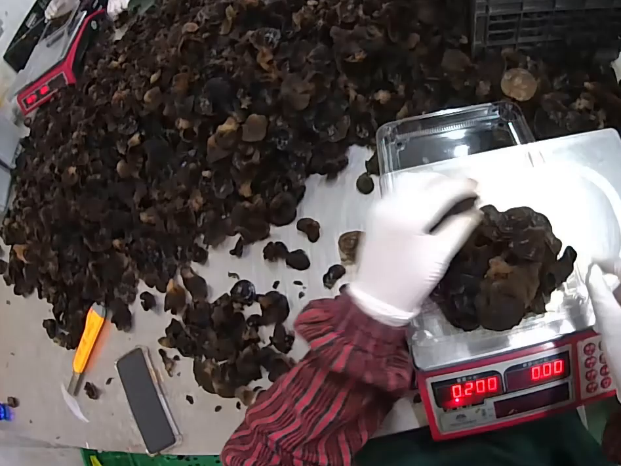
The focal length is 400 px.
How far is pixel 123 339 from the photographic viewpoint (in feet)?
2.06

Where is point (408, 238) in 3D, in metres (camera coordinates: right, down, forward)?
(0.069, 0.004, 0.279)

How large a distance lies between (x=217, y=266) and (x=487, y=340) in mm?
419

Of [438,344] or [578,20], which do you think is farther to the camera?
[578,20]

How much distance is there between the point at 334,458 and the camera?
0.30m

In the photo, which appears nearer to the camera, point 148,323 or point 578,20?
point 578,20

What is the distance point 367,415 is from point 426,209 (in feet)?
0.67

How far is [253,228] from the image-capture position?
596mm

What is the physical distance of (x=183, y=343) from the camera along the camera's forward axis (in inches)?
22.93

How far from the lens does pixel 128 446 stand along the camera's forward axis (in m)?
0.58

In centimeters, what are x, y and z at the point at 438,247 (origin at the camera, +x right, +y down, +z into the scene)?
(9.3, 1.1, 28.3)

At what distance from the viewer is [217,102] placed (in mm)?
621

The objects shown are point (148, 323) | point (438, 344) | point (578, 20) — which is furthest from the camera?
point (148, 323)

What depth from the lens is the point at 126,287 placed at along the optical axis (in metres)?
0.67

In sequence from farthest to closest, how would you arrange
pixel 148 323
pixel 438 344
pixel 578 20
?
1. pixel 148 323
2. pixel 578 20
3. pixel 438 344

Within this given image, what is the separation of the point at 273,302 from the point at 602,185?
17.33 inches

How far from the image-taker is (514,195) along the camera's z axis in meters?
0.38

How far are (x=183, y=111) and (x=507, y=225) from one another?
51.5 centimetres

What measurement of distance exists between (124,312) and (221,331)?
0.743 feet

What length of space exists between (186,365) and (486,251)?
1.525ft

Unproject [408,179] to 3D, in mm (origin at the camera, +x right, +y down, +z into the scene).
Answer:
(77, -42, 312)

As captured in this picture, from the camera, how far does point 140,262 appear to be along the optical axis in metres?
0.66
